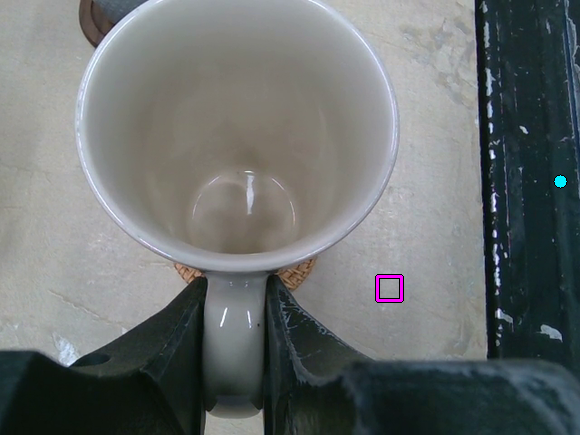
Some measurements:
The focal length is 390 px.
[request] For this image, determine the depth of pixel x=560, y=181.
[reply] ~0.28 m
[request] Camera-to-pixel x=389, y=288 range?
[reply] ~0.25 m
